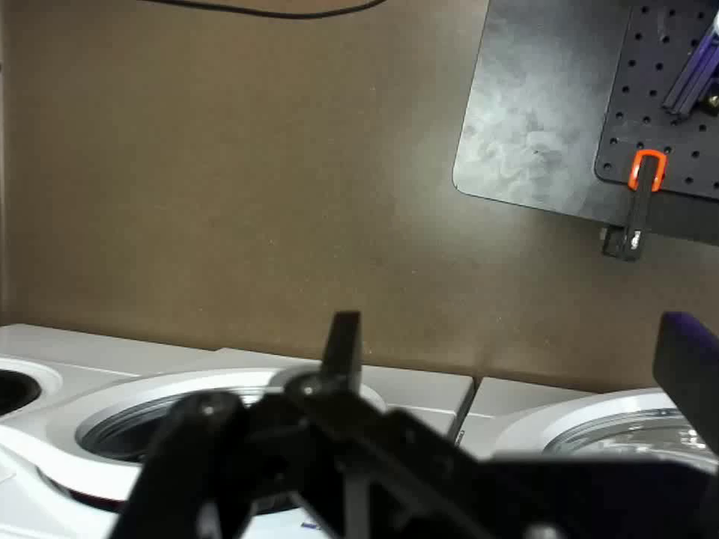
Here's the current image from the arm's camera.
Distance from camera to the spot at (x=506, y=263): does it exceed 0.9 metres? Yes
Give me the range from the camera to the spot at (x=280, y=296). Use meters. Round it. 1.5 metres
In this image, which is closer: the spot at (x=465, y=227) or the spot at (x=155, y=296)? The spot at (x=465, y=227)
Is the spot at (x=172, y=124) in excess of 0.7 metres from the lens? Yes
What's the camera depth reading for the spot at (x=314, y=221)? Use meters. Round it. 1.5 metres
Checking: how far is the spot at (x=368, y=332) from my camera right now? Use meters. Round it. 1.4 metres
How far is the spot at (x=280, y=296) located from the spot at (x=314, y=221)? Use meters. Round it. 0.2 metres
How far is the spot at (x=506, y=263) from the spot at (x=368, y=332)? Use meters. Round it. 0.4 metres
